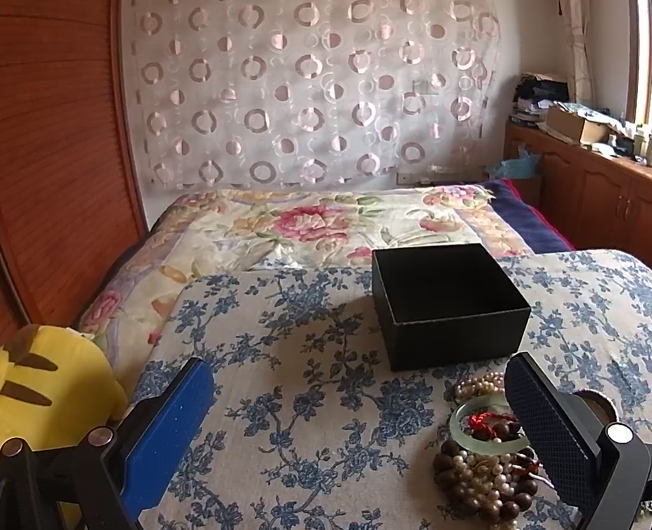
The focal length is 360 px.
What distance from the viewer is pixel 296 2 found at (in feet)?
5.508

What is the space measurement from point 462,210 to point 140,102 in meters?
1.949

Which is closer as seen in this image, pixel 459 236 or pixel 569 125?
pixel 459 236

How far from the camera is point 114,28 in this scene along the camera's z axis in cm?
90.8

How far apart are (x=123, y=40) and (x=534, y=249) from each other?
244.3 centimetres

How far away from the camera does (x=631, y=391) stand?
0.237 m

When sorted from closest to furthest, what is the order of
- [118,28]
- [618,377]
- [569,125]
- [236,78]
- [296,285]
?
[618,377] < [296,285] < [118,28] < [569,125] < [236,78]

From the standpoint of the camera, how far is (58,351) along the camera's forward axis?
45.3 centimetres

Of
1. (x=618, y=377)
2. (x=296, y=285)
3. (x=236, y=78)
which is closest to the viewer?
(x=618, y=377)

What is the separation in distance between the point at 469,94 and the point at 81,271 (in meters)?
2.210

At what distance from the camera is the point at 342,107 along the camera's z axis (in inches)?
79.25

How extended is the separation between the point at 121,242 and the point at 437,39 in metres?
1.985

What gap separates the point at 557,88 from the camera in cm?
171.7

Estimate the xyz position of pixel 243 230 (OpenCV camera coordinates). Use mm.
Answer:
(-297, -121, 1281)

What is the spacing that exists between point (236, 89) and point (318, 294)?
6.246ft

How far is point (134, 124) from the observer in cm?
193.7

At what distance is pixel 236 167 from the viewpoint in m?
2.146

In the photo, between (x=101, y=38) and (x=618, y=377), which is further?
(x=101, y=38)

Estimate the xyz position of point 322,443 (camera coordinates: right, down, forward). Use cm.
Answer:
(-0.5, 13.5, 25.3)

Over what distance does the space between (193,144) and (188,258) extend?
4.328ft

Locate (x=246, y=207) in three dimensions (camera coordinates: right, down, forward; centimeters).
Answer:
(-32.3, -23.0, 142.6)

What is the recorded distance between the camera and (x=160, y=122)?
1.956 metres

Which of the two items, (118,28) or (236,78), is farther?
(236,78)
